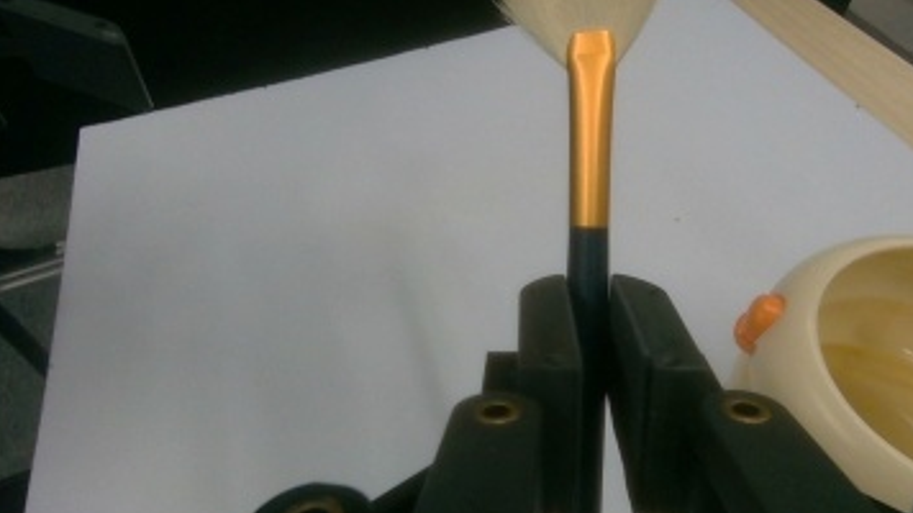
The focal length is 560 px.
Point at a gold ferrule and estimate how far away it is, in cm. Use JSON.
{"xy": [591, 55], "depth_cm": 8.5}
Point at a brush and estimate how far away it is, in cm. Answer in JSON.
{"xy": [583, 14], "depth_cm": 8.7}
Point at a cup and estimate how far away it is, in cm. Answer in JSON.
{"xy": [909, 342], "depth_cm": 20.8}
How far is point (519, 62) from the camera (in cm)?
41.7
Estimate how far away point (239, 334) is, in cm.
28.5
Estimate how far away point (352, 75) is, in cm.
41.5
